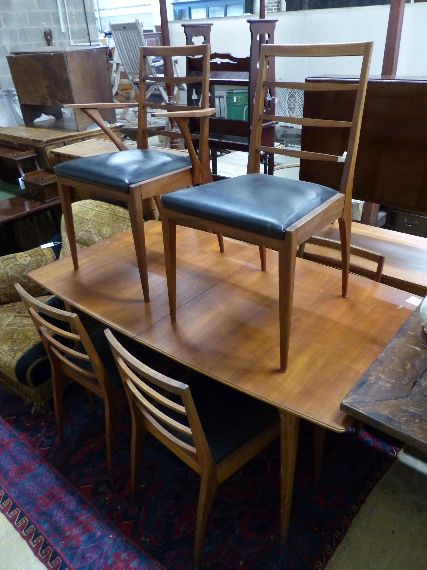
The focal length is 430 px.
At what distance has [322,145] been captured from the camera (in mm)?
2176

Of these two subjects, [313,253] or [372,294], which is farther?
[313,253]

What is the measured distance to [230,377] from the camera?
1307mm

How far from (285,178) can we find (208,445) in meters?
0.92

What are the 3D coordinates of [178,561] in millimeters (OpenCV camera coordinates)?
(-111, 867, 1359)

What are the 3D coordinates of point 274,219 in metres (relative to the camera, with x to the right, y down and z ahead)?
(0.17, -0.18, 1.21)

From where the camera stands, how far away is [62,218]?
234 cm

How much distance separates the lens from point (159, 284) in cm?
183

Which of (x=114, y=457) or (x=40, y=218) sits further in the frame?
(x=40, y=218)

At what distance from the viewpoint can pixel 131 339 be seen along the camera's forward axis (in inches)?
72.6

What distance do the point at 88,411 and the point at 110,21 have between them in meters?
9.54

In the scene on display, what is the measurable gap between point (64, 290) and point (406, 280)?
1421mm

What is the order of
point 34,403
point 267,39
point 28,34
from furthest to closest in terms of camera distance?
point 28,34
point 267,39
point 34,403

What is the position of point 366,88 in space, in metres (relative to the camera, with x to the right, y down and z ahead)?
(0.67, -0.86, 1.90)

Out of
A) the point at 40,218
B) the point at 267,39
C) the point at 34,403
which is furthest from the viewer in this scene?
the point at 40,218

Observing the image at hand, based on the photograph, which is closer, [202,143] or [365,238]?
[202,143]

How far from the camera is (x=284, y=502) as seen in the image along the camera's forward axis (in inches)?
52.0

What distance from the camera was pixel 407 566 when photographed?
51.4 inches

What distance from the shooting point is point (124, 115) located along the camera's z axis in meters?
5.30

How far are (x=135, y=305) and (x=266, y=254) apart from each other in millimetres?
644

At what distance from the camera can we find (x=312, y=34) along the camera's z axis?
5.61 m

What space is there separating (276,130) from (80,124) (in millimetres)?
3805

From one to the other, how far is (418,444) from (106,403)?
3.40ft
